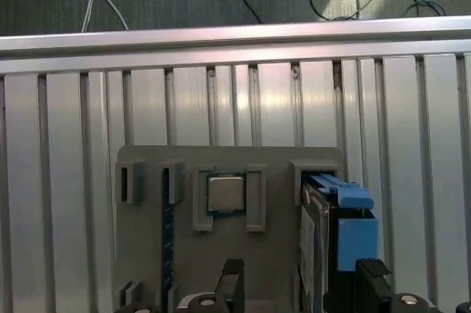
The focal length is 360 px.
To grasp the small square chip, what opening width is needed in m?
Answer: 0.032 m.
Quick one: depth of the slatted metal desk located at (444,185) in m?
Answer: 0.343 m.
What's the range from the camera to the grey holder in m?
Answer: 0.326 m.
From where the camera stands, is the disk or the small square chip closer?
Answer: The disk.
